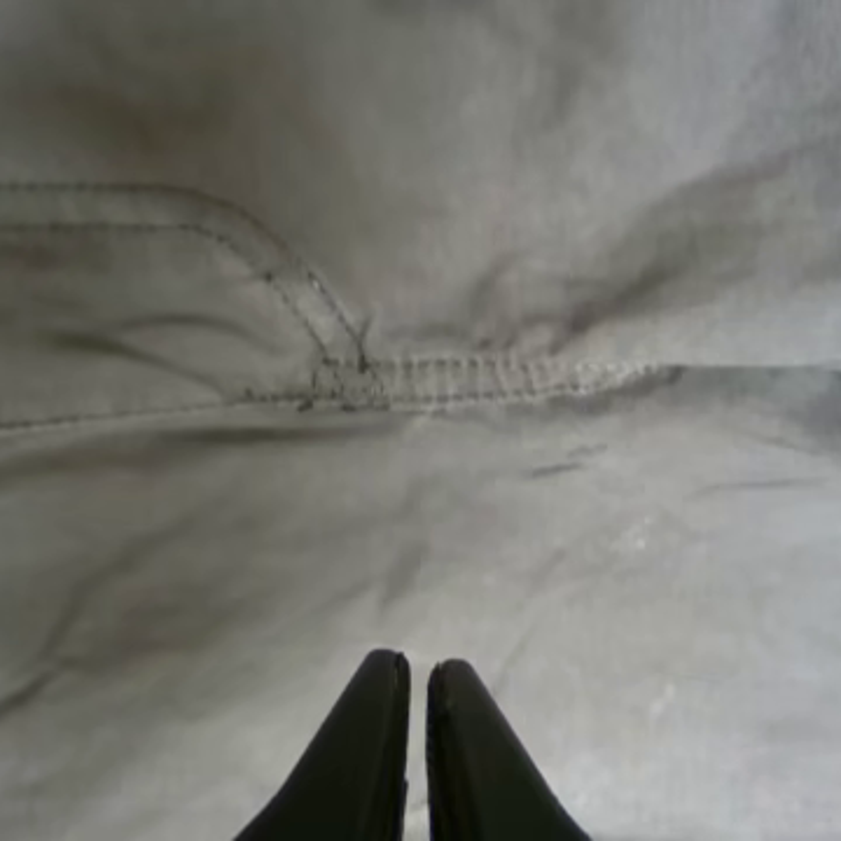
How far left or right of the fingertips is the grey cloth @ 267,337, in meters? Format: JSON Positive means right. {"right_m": -0.031}
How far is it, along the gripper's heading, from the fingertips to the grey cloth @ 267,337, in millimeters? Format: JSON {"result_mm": 74}
